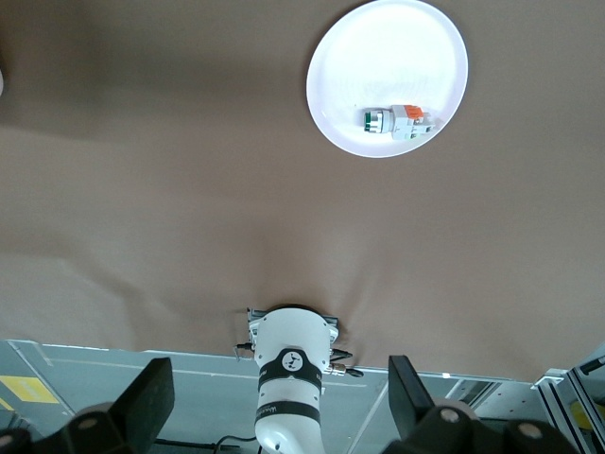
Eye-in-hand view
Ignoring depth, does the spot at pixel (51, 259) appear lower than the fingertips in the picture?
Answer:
No.
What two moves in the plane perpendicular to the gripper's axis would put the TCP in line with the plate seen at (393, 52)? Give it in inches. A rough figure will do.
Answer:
Right: 5 inches, then up: 9 inches.
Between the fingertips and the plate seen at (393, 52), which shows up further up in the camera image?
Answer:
The plate seen at (393, 52).
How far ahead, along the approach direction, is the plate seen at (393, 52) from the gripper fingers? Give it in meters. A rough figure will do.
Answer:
Roughly 0.28 meters.
